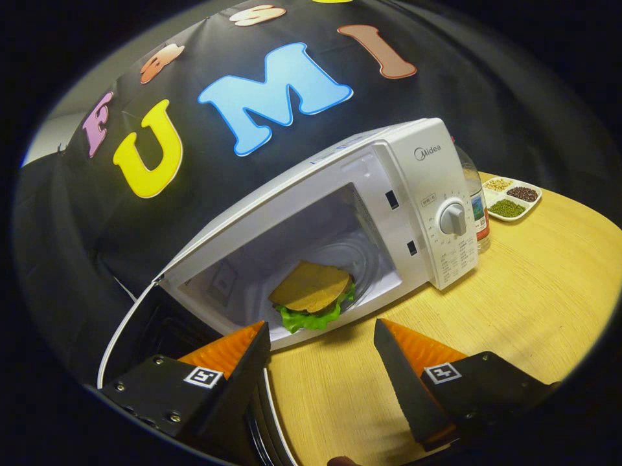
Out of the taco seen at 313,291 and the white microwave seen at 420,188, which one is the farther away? The taco is further.
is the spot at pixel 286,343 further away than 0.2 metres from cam Yes
